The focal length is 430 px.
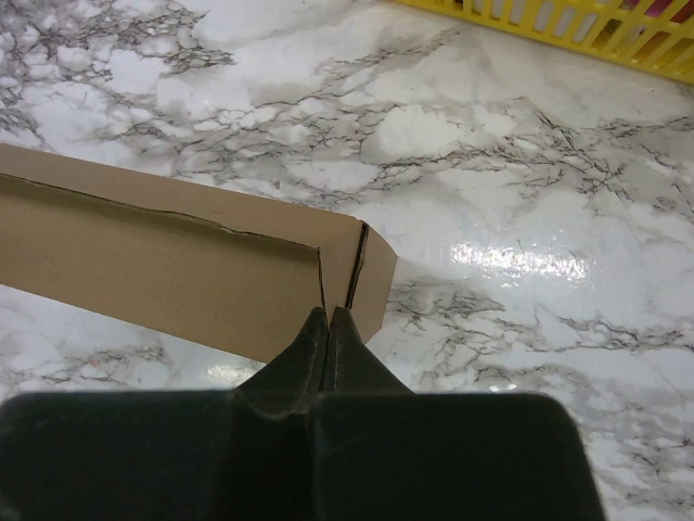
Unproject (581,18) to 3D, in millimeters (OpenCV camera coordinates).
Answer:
(152, -160, 276)

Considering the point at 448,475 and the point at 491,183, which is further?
the point at 491,183

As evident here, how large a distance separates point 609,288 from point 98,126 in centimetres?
46.0

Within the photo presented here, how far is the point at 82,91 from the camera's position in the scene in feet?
1.310

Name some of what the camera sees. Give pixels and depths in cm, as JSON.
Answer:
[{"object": "box", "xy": [163, 261], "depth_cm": 17.4}]

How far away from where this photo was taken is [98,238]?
180mm

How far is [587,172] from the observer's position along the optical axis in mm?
320

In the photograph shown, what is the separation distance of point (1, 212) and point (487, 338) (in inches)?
12.06

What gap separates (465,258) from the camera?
0.331 m

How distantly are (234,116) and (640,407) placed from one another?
394 millimetres

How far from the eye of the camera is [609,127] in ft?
1.046

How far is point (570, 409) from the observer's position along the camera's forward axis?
31.2cm

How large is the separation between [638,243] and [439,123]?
0.174m

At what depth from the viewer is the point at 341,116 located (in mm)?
355

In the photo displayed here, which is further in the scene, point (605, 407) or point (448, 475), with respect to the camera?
point (605, 407)

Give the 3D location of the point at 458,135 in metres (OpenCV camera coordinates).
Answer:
(0.086, -0.101, 0.338)

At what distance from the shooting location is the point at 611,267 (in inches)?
12.32

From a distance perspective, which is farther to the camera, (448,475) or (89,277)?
(89,277)
